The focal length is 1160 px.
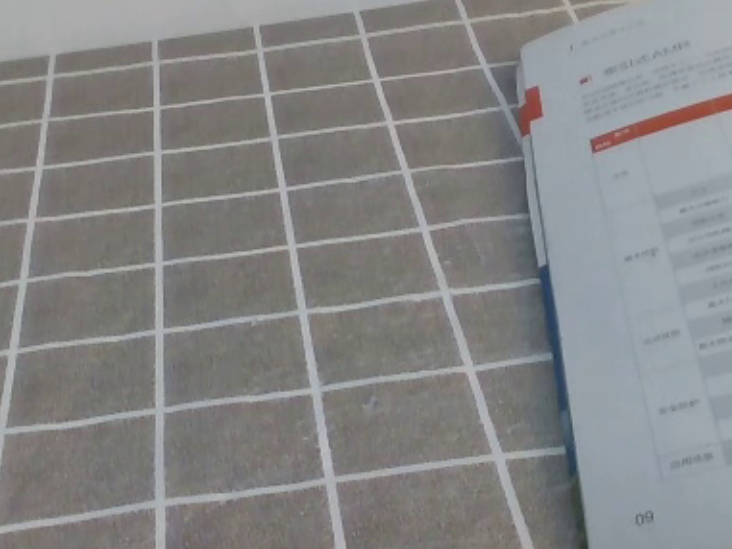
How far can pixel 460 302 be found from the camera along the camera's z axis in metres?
0.416

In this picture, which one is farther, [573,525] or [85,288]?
[85,288]

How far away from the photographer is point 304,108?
53.9 centimetres

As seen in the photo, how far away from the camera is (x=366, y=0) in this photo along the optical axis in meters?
0.616

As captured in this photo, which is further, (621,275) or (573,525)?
(621,275)

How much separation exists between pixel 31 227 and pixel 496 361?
205 mm

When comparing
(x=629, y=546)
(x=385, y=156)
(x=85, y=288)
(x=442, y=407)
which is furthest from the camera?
(x=385, y=156)

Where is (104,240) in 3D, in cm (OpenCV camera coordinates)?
(-10.4, -1.3, 46.2)

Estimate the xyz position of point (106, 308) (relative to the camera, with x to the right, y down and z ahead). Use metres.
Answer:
(-0.096, 0.012, 0.425)

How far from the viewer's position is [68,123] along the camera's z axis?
54.2 centimetres

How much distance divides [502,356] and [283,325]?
0.079 m

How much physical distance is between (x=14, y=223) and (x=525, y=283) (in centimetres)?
21.0

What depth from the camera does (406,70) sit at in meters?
0.562

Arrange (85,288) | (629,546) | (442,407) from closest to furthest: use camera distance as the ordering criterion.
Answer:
1. (629,546)
2. (442,407)
3. (85,288)

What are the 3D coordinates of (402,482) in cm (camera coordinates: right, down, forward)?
(1.1, 6.3, 34.6)

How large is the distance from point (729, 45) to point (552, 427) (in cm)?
19.3

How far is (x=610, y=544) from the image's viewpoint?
323 mm

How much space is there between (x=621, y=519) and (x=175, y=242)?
212 millimetres

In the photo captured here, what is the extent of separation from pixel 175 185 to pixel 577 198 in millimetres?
167

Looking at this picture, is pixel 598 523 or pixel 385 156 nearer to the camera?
pixel 598 523

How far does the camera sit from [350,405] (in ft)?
1.230

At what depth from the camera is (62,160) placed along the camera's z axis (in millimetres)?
514

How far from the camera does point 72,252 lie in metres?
0.456
